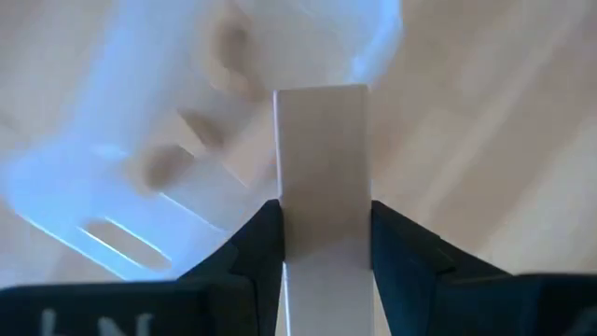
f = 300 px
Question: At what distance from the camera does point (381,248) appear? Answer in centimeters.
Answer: 8.9

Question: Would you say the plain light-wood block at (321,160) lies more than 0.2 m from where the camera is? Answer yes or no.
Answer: no

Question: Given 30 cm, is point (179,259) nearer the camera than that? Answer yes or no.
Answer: yes

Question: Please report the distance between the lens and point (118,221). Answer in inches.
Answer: 9.9

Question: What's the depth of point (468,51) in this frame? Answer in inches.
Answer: 8.0

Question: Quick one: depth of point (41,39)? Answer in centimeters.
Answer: 23.6

